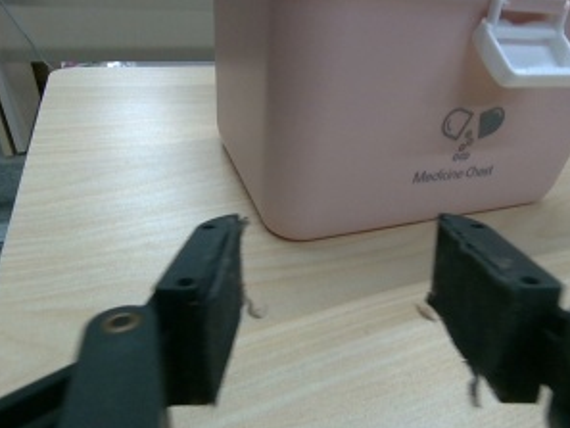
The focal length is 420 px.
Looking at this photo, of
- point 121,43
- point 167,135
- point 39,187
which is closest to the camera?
point 39,187

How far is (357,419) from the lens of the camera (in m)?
0.143

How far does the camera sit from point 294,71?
0.171m

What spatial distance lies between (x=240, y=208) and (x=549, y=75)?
0.168 meters

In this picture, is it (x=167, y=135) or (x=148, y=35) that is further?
(x=148, y=35)

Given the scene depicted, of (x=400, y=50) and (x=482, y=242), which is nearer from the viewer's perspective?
(x=482, y=242)

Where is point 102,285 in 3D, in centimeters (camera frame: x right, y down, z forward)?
(-8.0, 3.1, 18.5)

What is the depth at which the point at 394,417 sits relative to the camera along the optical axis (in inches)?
5.68

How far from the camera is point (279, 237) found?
8.83 inches

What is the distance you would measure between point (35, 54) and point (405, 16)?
1.499 meters

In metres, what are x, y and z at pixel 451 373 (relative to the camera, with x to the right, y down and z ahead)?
(0.066, 0.063, 0.160)

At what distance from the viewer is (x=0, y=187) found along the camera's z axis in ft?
4.925

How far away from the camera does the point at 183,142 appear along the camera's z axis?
30.8 centimetres

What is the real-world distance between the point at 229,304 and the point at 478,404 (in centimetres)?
11.8

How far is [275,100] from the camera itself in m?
0.182

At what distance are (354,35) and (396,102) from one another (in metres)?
0.039

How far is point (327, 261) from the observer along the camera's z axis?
209 millimetres

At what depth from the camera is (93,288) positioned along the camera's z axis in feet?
0.599

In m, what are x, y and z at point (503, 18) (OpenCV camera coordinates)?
(0.095, -0.085, 0.174)

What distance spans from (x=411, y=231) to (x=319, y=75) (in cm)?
11.2

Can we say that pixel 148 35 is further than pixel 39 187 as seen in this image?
Yes

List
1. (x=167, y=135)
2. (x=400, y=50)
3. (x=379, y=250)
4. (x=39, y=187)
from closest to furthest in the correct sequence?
(x=400, y=50) → (x=379, y=250) → (x=39, y=187) → (x=167, y=135)

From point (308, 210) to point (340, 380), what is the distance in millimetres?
84
